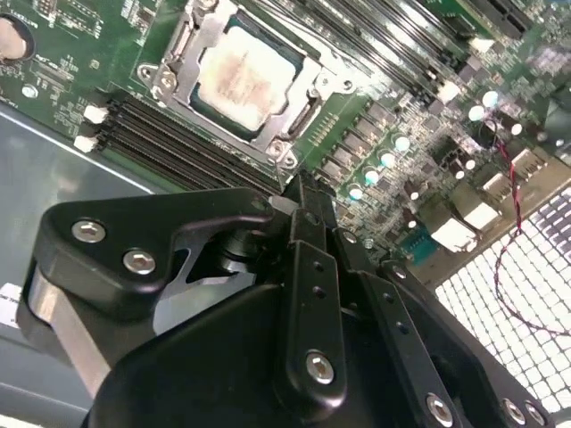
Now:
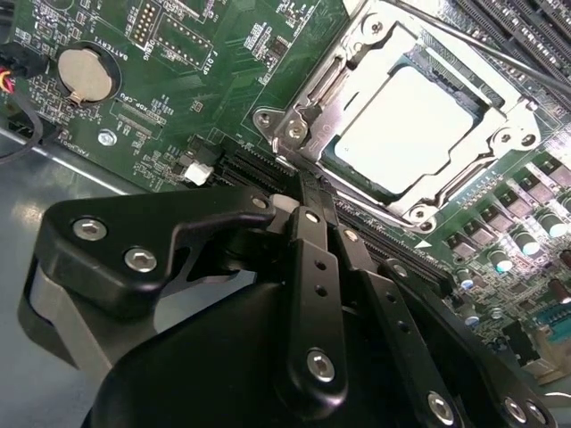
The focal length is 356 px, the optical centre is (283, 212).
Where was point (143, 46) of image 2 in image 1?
[47, 17]
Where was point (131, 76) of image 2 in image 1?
[42, 40]
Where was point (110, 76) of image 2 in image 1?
[23, 39]
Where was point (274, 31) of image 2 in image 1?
[141, 4]
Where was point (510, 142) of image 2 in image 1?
[329, 85]
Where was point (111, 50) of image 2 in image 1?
[24, 20]
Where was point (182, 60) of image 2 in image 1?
[78, 27]
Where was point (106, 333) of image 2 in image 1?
on the gripper
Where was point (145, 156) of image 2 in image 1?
[62, 106]
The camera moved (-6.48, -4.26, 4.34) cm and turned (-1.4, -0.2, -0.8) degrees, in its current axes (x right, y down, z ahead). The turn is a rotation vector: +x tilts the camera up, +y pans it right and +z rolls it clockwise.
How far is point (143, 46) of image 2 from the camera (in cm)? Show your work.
In image 1: (47, 17)
Lens distortion: small
Without the rotation = (47, 17) rotated by (1.4, 0.2, 0.8) degrees = (48, 3)
Disparity in x = 48 - 143 = -95 px
Pixels from centre = 48 - 283 = -235 px
Depth = (focal length * move right - pixels from centre * move ahead) / disparity = (356 * (-6.48) - (-235) * 4.34) / (-95) = (-2306.88 - (-1019.9)) / (-95) = -1286.98 / (-95) = 13.5 cm
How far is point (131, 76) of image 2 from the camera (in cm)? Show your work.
In image 1: (42, 40)
Lens distortion: small
Without the rotation = (42, 40) rotated by (1.4, 0.2, 0.8) degrees = (43, 26)
Disparity in x = 43 - 131 = -88 px
Pixels from centre = 43 - 283 = -240 px
Depth = (focal length * move right - pixels from centre * move ahead) / disparity = (356 * (-6.48) - (-240) * 4.34) / (-88) = (-2306.88 - (-1041.6)) / (-88) = -1265.28 / (-88) = 14.4 cm
